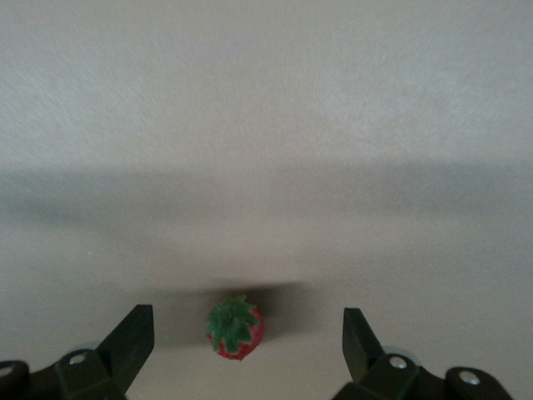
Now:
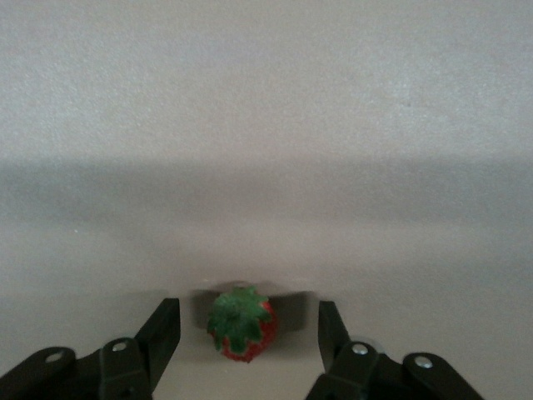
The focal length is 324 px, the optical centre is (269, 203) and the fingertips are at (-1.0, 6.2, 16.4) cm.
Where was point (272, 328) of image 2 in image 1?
[261, 329]
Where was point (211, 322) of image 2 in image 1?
[209, 326]
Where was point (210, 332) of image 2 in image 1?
[208, 336]
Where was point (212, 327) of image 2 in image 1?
[210, 331]
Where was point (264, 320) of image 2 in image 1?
[253, 324]
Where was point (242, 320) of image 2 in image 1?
[235, 325]
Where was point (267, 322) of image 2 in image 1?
[256, 325]
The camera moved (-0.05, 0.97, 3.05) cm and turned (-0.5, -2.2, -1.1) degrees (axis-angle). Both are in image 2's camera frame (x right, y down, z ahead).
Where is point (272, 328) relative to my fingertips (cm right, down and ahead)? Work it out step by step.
Match in image 1: (261, 329)
Lens distortion: small
With the camera's turn undone = (261, 329) rotated by (0.5, 2.2, 1.1) degrees = (271, 326)
Shift in y = 326 − 328 = -2 px, too small to triangulate
Depth ≈ 14.8 cm
Right of the camera = (x − centre x) × depth ÷ focal length = (272 − 269) × 14.8 ÷ 324 = 0.1 cm
Down from the camera = (y − centre y) × depth ÷ focal length = (328 − 203) × 14.8 ÷ 324 = 5.7 cm
Offset = (right, down, depth) − fingertips = (0.1, 5.7, 14.8) − (-1.0, 6.2, 16.4) = (1.1, -0.5, -1.6) cm
Between the fingers? yes
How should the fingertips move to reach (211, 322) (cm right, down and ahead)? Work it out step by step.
Match in image 1: (209, 326)
Lens distortion: small, but the point shifts too little to triangulate reliably
Depth ≈ 14.6 cm
Right of the camera = (x − centre x) × depth ÷ focal length = (211 − 269) × 14.6 ÷ 324 = -2.6 cm
Down from the camera = (y − centre y) × depth ÷ focal length = (322 − 203) × 14.6 ÷ 324 = 5.4 cm
Offset = (right, down, depth) − fingertips = (-2.6, 5.4, 14.6) − (-1.0, 6.2, 16.4) = (-1.6, -0.8, -1.8) cm
Between the fingers? maybe
